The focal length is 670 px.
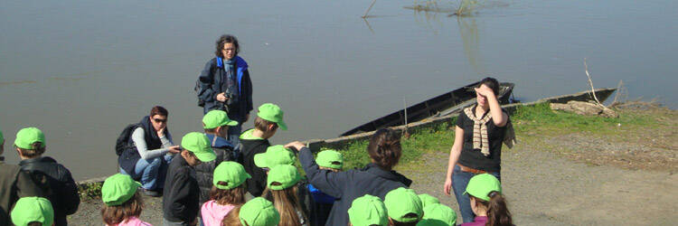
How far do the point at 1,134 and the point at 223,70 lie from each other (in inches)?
116

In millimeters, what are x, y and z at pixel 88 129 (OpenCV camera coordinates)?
(-4799, 320, 12883)

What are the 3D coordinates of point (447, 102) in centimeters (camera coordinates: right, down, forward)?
(244, -23, 1511)

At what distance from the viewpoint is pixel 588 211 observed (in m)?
7.75

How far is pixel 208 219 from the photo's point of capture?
4203 millimetres

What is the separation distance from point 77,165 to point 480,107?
7796 millimetres

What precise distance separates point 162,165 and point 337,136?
23.0ft

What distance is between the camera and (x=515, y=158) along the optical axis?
32.0 ft

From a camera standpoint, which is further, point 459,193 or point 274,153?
point 459,193

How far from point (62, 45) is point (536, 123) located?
14545 mm

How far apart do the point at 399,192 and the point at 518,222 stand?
13.1 ft

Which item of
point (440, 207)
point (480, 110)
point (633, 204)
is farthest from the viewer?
point (633, 204)

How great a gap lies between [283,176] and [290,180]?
5 cm

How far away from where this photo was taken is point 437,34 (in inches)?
1073

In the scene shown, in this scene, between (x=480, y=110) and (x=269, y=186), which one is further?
(x=480, y=110)

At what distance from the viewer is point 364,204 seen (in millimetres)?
3527

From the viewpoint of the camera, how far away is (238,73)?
7.41 m

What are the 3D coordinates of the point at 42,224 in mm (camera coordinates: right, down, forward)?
(-1589, 597, 3604)

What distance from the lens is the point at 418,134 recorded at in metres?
10.5

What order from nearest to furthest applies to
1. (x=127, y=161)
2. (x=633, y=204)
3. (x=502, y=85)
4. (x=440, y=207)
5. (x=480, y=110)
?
(x=440, y=207)
(x=480, y=110)
(x=127, y=161)
(x=633, y=204)
(x=502, y=85)

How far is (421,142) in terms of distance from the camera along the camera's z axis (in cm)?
1016

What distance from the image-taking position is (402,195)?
3635 mm

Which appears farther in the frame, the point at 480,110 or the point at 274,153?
the point at 480,110
